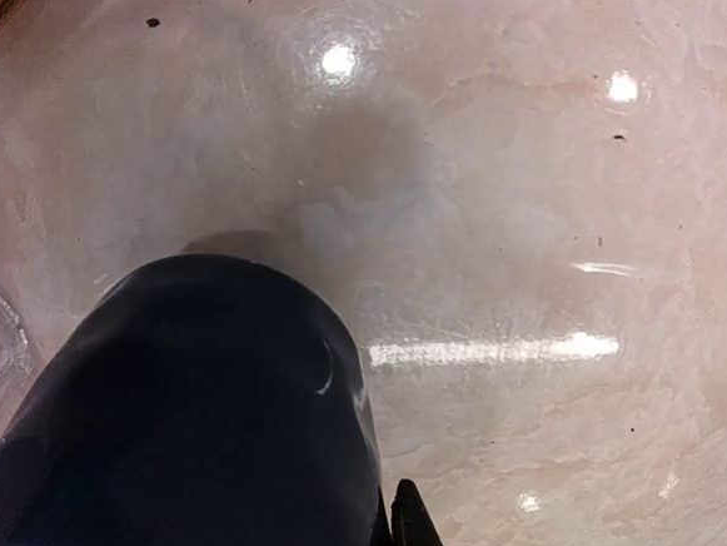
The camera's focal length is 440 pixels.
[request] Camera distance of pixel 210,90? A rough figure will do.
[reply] I'd estimate 13 centimeters.
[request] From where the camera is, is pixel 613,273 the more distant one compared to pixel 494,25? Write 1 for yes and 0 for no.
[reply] 1
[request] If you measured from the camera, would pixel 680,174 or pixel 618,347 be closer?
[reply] Pixel 680,174 is nearer.
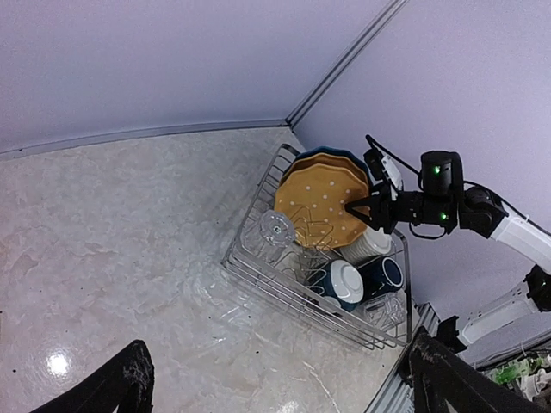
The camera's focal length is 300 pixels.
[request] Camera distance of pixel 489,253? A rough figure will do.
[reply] I'd estimate 68 centimeters.
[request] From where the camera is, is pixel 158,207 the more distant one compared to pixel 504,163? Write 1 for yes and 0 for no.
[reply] 0
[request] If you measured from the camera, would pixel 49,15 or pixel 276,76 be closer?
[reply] Pixel 49,15 is nearer.
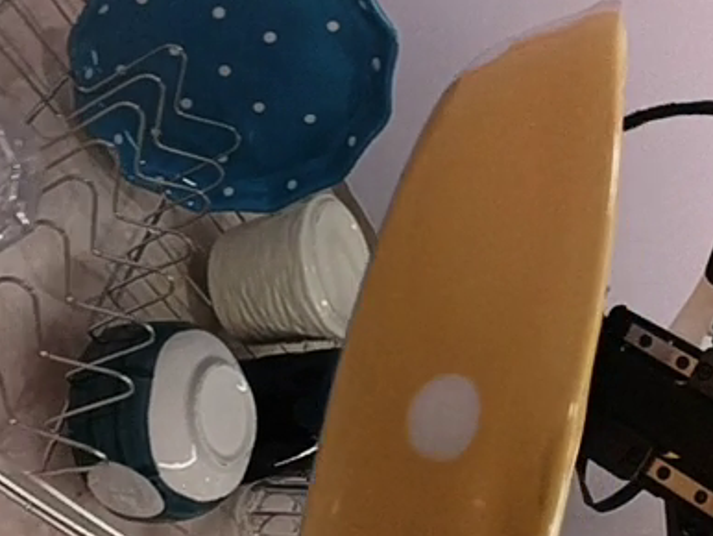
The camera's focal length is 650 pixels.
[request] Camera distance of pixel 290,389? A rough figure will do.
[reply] I'd estimate 41 centimeters.
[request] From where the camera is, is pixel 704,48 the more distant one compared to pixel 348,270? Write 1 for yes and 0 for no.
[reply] 1
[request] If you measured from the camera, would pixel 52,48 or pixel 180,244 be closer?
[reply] Pixel 52,48 is nearer.
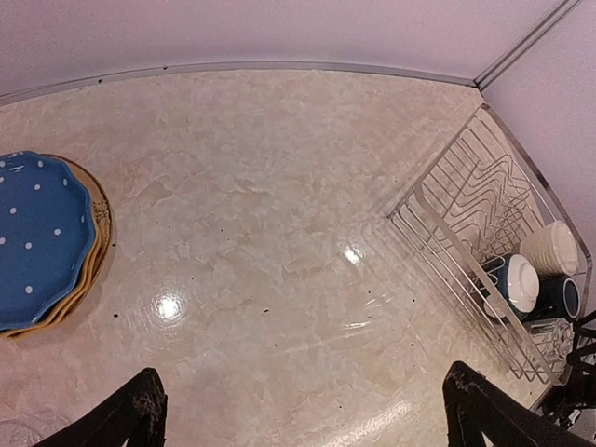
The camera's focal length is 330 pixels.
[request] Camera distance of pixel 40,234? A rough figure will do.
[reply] I'd estimate 25 centimeters.
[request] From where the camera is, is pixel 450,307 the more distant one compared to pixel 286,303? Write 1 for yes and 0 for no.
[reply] 1
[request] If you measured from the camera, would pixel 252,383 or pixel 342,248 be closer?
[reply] Pixel 252,383 is nearer.
